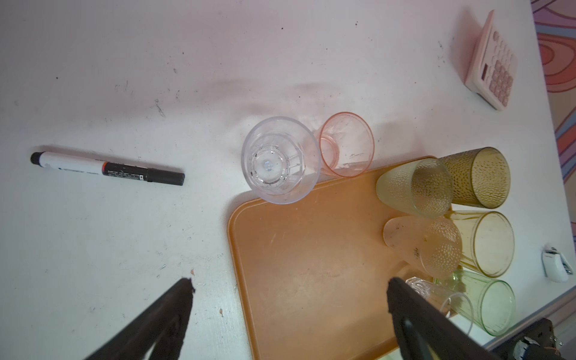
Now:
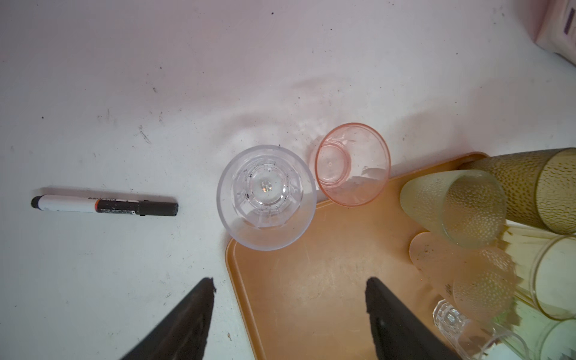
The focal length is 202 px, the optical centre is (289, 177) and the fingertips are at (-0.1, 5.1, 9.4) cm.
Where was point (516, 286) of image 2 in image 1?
[462, 252]
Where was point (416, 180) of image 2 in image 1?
[388, 171]
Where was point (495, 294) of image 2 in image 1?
[448, 261]
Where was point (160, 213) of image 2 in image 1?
[169, 180]
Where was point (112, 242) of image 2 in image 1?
[111, 207]
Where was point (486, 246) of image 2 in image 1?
[441, 219]
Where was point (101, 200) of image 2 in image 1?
[109, 163]
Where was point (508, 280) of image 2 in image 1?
[457, 248]
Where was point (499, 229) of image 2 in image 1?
[449, 206]
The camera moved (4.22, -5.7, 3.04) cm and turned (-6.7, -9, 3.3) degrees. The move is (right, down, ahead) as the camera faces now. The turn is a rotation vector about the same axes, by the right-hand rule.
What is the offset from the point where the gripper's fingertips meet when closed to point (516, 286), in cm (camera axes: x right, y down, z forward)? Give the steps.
In image 1: (462, 252)
Lens distortion: small
Corrected for the turn = (462, 252) rotated by (6.7, 9, -3.3) degrees = (522, 224)
Parallax in y = 224 - 286 = -62 px
Pixels from centre = 224 - 177 = 47 px
Depth = (focal length × move down - pixels from centre × move ahead) / parallax = (202 × (-5.7) - 47 × 3.04) / (-62) = (-1151.4 - 142.88) / (-62) = -1294.28 / (-62) = 20.9 cm
Right of the camera ≈ 23.5 cm
Down from the camera ≈ 10.7 cm
From the fingertips = (right, down, depth) - fingertips = (23.5, 10.7, 20.9) - (-0.1, 5.1, 9.4) = (23.6, 5.6, 11.5) cm
Between the fingers? no
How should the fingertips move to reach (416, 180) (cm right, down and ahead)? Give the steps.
In image 1: (388, 171)
Lens distortion: small
Corrected for the turn = (388, 171) rotated by (6.7, 9, -3.3) degrees = (431, 138)
Parallax in y = 138 - 180 = -42 px
Pixels from centre = 138 - 177 = -39 px
Depth = (focal length × move down - pixels from centre × move ahead) / parallax = (202 × (-5.7) - (-39) × 3.04) / (-42) = (-1151.4 - (-118.56)) / (-42) = -1032.84 / (-42) = 24.6 cm
Right of the camera = (x - centre x) × depth / focal length = (416 - 289) × 24.6 / 202 = 15.5 cm
Down from the camera = (y - centre y) × depth / focal length = (180 - 177) × 24.6 / 202 = 0.4 cm
From the fingertips = (right, down, depth) - fingertips = (15.5, 0.4, 24.6) - (-0.1, 5.1, 9.4) = (15.6, -4.7, 15.2) cm
Between the fingers? no
